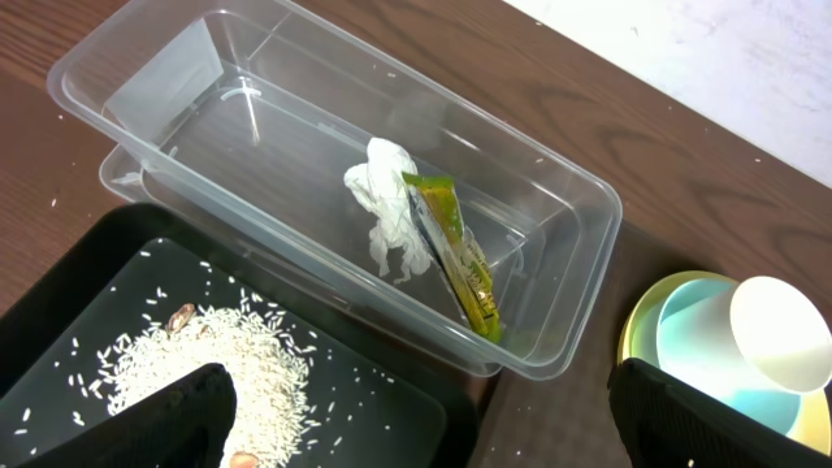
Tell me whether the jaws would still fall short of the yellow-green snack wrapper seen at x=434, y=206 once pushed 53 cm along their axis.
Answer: no
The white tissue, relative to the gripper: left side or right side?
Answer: left
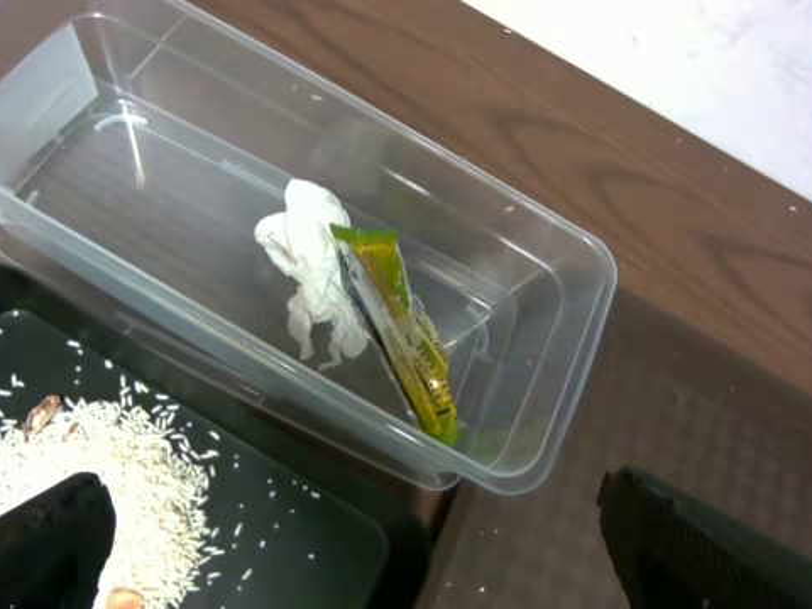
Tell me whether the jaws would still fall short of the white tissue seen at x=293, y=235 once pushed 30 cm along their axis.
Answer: no
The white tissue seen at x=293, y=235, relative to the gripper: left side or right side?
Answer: left
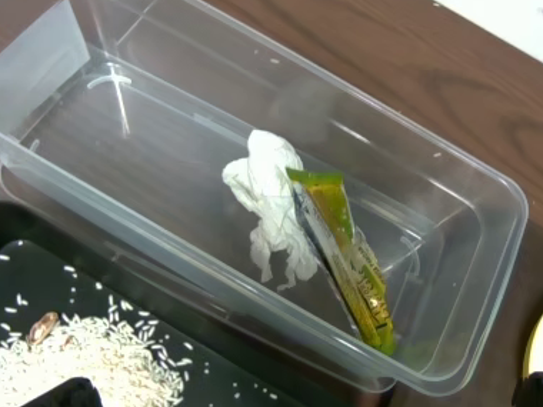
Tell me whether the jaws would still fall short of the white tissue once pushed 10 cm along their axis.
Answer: yes
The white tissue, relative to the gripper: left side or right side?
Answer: left
